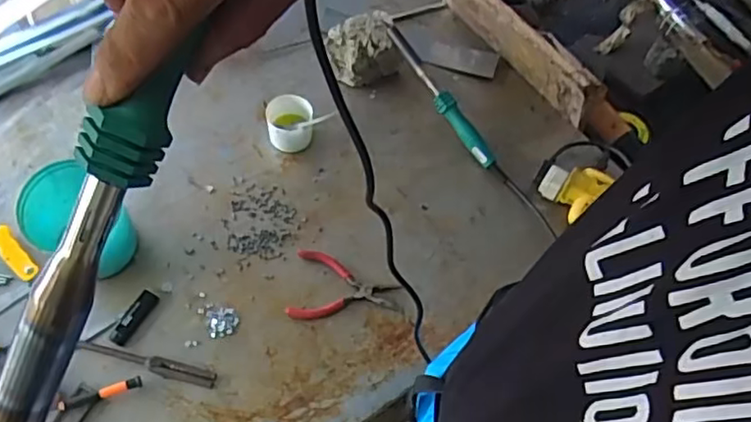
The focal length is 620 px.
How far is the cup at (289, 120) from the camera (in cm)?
90.5
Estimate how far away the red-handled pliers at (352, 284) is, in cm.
81.8
